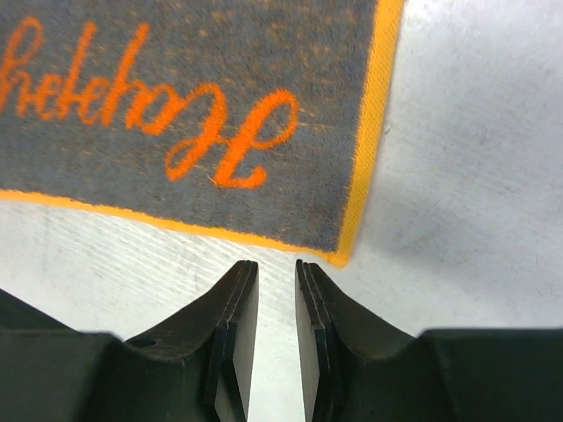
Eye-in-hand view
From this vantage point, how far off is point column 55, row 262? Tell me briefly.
Roughly 25.6 cm.

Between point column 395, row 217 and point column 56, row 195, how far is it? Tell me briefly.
Looks like 19.4 cm.

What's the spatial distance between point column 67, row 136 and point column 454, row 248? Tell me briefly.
About 20.9 cm, straight-line.

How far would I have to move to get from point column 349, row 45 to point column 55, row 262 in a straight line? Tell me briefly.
About 22.5 cm, straight-line.

